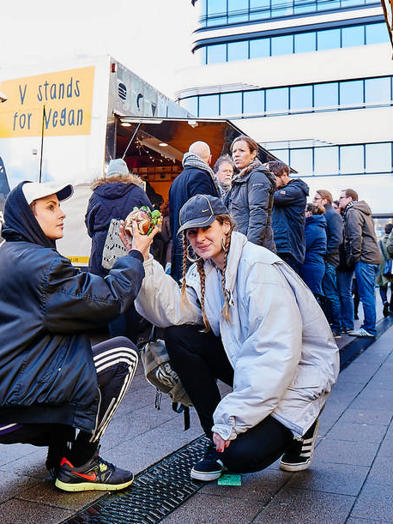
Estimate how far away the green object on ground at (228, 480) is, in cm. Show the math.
Opposite edges: (217, 480), (241, 480)
Real size ≈ 11.7 cm
Size in pixels = 241 - 217 = 24 px
Focal length ≈ 580 px
Distance = focal length × real size / size in pixels = 580 × 11.7 / 24 = 282.8 cm
